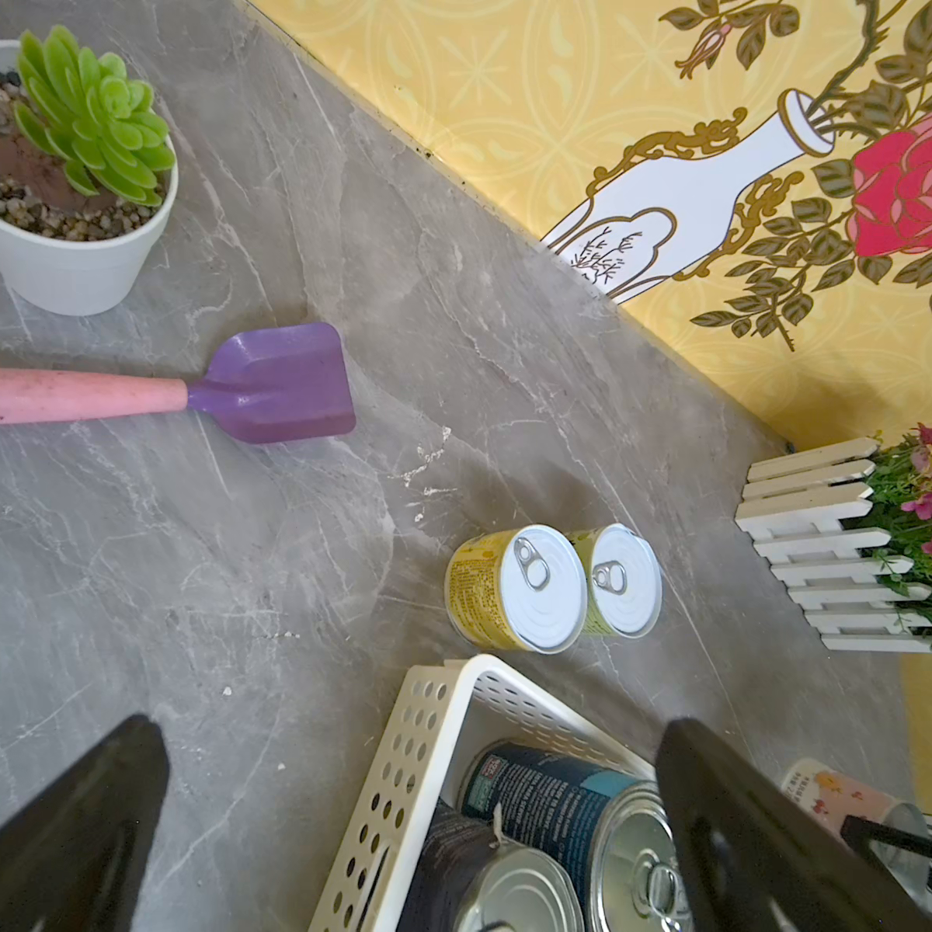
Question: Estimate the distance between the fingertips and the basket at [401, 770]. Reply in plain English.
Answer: Distance from the claw tips to the basket at [401, 770] is estimated at 0.218 meters.

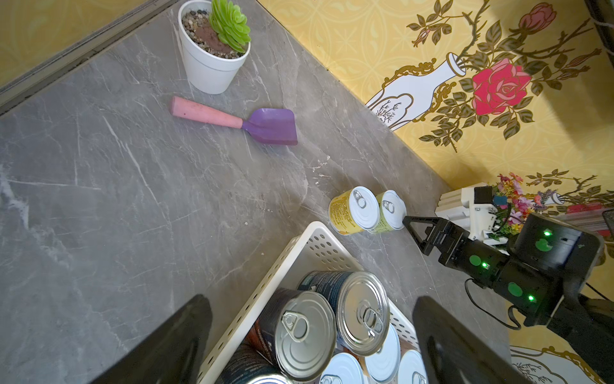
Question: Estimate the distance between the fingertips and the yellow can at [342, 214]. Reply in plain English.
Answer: Distance from the claw tips to the yellow can at [342, 214] is estimated at 0.289 meters.

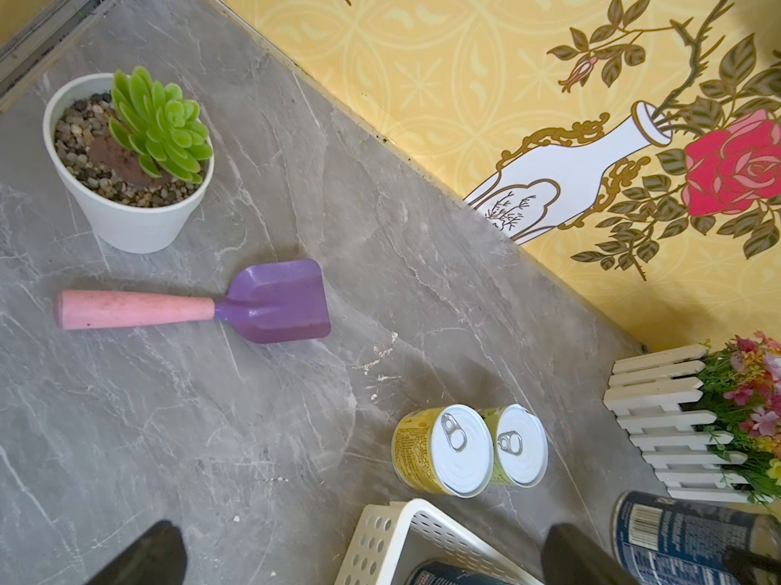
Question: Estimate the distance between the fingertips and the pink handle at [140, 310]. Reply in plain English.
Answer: Distance from the claw tips to the pink handle at [140, 310] is estimated at 0.246 meters.

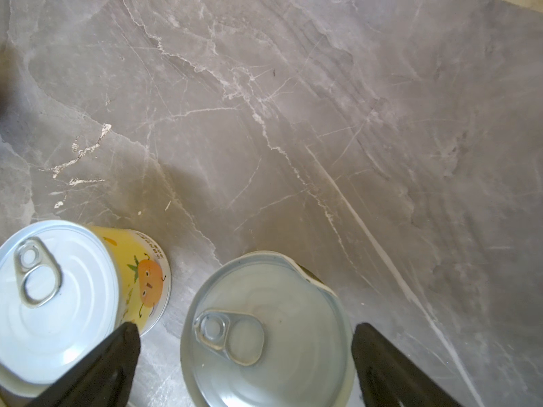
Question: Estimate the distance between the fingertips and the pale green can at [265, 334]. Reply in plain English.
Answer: Distance from the claw tips to the pale green can at [265, 334] is estimated at 0.010 meters.

